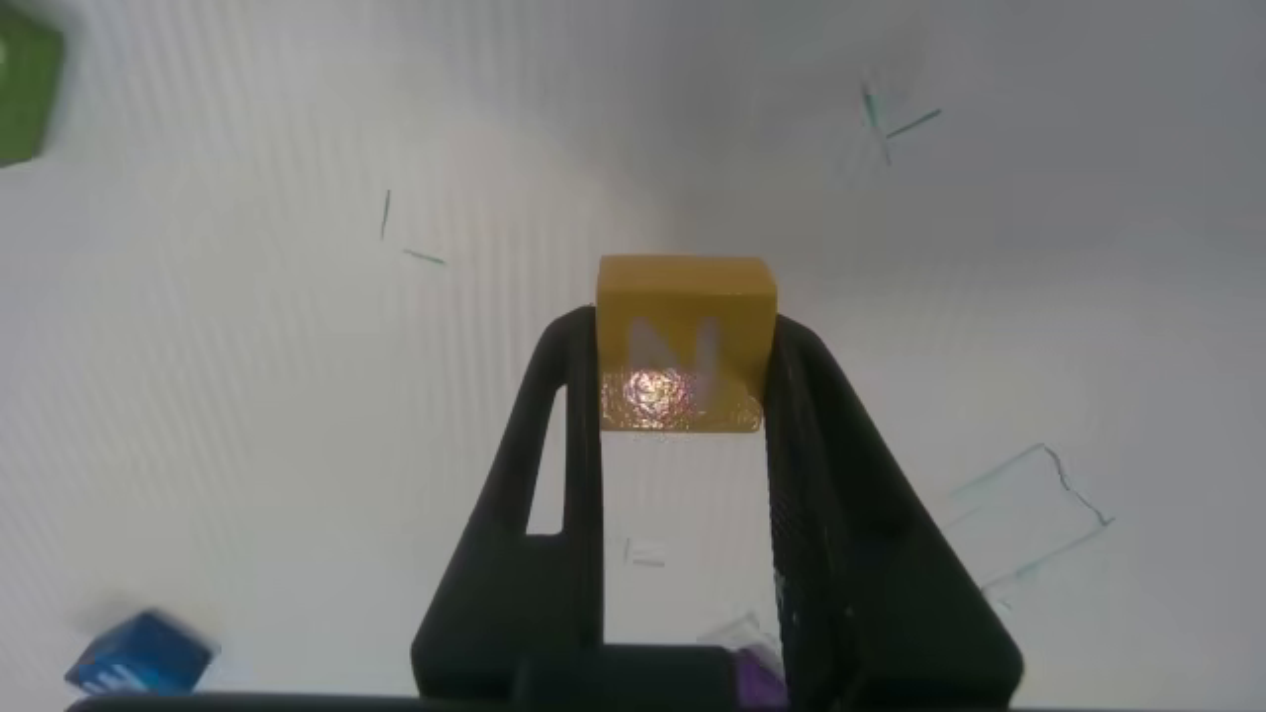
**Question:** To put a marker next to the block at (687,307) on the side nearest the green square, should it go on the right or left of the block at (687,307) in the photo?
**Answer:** left

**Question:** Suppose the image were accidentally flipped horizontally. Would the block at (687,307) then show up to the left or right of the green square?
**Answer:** left

